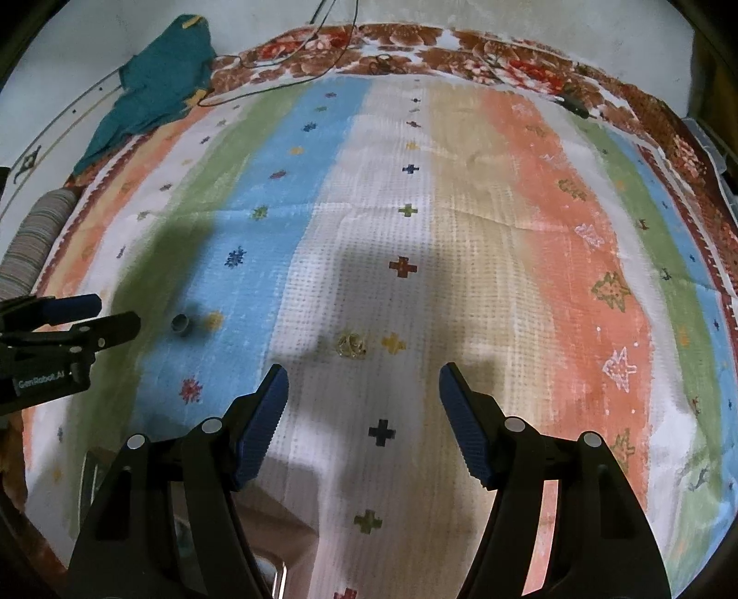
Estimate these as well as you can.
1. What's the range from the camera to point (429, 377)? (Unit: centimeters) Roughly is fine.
The depth is 17 centimeters.
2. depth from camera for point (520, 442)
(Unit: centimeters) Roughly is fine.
It's about 6 centimeters away.
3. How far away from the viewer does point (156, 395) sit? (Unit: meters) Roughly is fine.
0.17 meters.
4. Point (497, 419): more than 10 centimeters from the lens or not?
No.
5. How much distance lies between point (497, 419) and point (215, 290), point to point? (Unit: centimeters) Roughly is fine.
Around 22 centimeters, point to point.
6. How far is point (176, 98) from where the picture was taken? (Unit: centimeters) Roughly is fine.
Around 47 centimeters.
